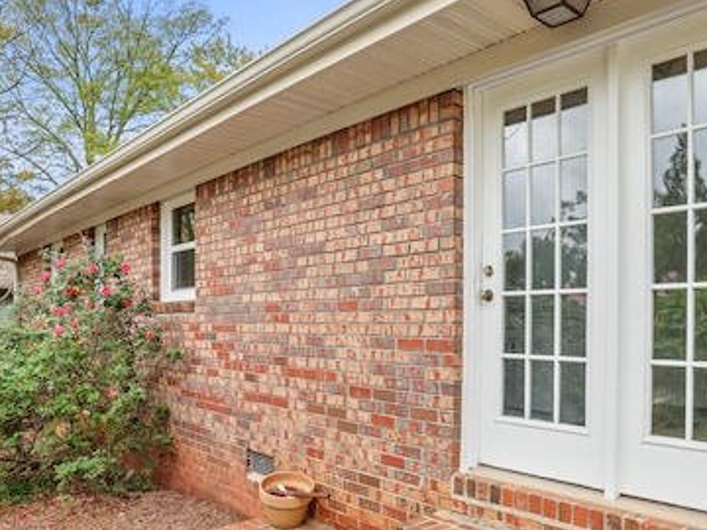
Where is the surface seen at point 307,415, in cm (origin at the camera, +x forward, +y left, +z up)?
(409, 31, -102)

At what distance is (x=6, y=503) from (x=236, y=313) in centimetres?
269

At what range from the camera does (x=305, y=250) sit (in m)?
4.25

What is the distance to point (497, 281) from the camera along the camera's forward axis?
3134 mm

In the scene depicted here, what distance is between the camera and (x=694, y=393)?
233 centimetres

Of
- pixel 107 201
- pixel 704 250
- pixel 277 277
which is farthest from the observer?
pixel 107 201

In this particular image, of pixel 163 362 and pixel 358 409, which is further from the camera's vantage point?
pixel 163 362

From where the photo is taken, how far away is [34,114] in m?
16.4

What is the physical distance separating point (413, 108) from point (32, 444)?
15.0 feet

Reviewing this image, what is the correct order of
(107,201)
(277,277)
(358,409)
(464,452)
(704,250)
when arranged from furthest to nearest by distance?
1. (107,201)
2. (277,277)
3. (358,409)
4. (464,452)
5. (704,250)

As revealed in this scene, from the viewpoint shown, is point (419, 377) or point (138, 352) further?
point (138, 352)

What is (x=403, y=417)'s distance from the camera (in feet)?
11.1

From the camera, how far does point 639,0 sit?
2515 millimetres

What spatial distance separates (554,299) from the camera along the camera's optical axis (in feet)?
9.41

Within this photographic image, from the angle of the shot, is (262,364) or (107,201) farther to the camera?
(107,201)

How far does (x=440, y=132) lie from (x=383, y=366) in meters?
1.34

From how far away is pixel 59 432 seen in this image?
562 centimetres

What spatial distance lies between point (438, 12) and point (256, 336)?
2.76 m

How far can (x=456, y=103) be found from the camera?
10.9ft

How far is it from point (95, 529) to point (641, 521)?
3.98m

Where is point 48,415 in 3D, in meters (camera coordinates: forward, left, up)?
(5.38, 2.64, -1.32)

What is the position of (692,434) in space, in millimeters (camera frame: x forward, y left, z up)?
(2312, -1343, -673)

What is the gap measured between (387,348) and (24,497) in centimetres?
402
